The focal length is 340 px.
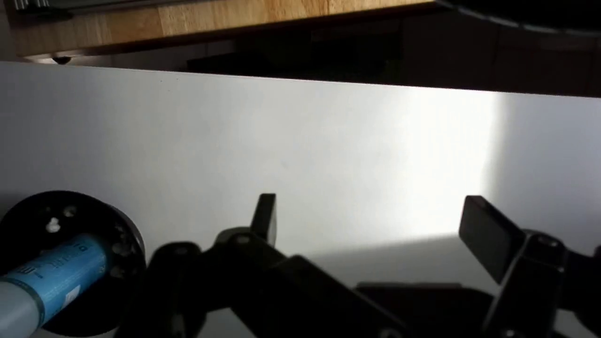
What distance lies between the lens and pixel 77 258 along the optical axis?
393 millimetres

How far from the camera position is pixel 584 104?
41.2 cm

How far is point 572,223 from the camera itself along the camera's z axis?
438mm

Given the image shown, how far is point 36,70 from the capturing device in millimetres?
422

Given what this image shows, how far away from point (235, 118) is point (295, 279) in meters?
0.358

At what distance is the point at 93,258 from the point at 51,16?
291 millimetres

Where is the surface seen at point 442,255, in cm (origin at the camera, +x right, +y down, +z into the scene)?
(18.2, 11.1, 45.0)

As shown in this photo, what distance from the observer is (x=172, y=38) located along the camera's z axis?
1.362 feet

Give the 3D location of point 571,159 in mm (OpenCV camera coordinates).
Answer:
(331, -13, 425)

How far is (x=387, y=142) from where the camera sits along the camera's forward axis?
0.426 meters

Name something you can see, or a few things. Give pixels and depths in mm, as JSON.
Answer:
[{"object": "bottle", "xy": [71, 274], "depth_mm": 374}]

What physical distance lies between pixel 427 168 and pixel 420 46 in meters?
0.832

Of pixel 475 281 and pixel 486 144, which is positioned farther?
pixel 475 281

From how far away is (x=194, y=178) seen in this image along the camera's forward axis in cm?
44.0

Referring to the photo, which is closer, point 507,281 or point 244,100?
point 507,281

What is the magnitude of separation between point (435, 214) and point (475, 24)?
93.5cm

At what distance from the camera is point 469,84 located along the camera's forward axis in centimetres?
114.7

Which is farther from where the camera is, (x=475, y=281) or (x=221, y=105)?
(x=475, y=281)
